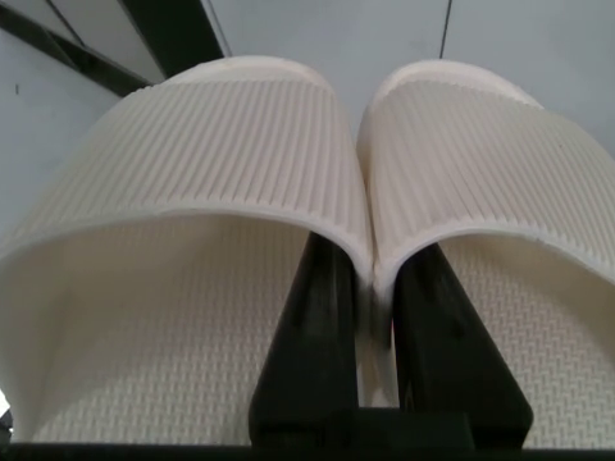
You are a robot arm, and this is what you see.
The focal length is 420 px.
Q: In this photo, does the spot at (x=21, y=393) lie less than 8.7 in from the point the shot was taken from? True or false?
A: true
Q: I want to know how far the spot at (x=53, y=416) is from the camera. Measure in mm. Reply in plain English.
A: The camera is separated from the spot at (x=53, y=416) by 137 mm.
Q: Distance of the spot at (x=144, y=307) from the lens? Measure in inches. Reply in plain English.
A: The spot at (x=144, y=307) sits 6 in from the camera.
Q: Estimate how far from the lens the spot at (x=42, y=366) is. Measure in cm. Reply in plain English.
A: The spot at (x=42, y=366) has a depth from the camera of 14 cm.
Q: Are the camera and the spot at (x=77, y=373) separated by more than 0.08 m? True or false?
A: true
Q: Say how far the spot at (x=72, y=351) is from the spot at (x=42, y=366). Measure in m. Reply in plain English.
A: Going straight from the spot at (x=72, y=351) to the spot at (x=42, y=366) covers 0.01 m.
